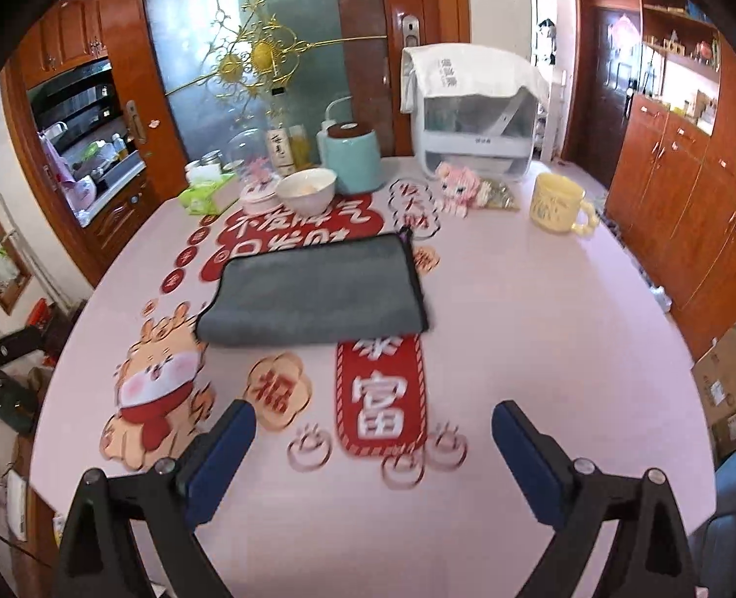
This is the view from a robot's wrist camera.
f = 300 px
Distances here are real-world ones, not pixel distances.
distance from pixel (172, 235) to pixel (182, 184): 27.5 cm.
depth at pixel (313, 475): 24.3 cm.
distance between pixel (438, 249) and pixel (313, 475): 34.9 cm.
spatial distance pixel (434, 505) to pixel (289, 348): 23.6 cm.
